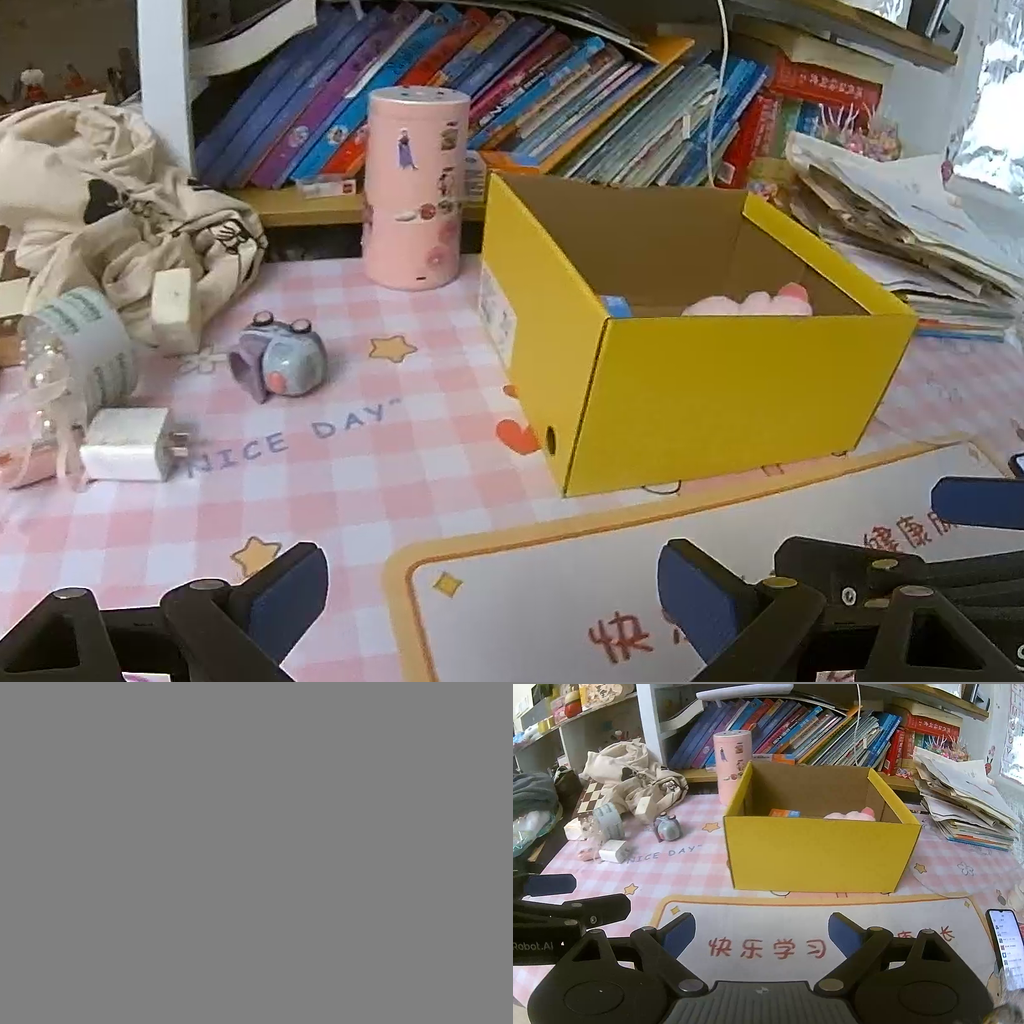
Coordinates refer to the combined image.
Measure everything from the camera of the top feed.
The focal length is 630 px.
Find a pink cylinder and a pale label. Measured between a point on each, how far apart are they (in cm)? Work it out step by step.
Pink cylinder: pixel (414, 199), depth ≈ 47.7 cm
Pale label: pixel (81, 341), depth ≈ 30.8 cm
Gap across the image ≈ 21.7 cm
Depth gap = 47.7 - 30.8 = 16.9 cm
Straight-line distance = √(gap across the image² + depth gap²) = √(21.7² + 16.9²) = 27.5 cm
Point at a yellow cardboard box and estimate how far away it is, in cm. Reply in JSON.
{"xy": [728, 392], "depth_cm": 33.3}
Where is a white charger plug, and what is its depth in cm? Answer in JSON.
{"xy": [128, 454], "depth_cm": 30.9}
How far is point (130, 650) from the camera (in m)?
0.080
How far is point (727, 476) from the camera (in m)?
0.383
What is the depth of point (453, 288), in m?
0.540
